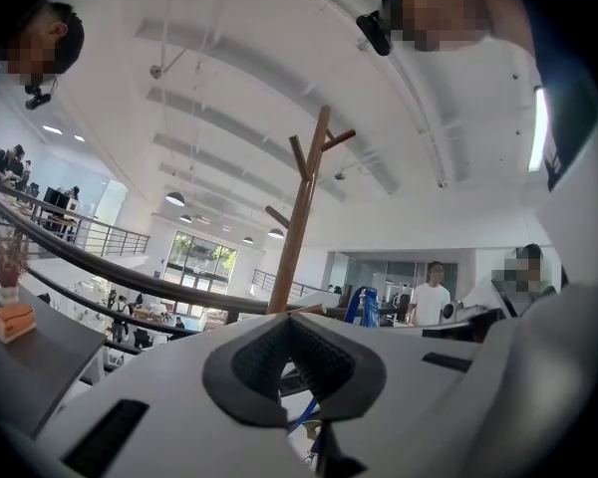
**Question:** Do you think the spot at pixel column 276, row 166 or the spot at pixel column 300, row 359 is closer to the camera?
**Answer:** The spot at pixel column 300, row 359.

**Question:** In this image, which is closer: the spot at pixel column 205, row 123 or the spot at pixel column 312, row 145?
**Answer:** The spot at pixel column 312, row 145.

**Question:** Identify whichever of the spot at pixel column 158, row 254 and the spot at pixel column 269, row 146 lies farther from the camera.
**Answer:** The spot at pixel column 158, row 254.

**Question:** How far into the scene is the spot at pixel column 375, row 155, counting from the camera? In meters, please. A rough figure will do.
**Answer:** Approximately 2.6 m.

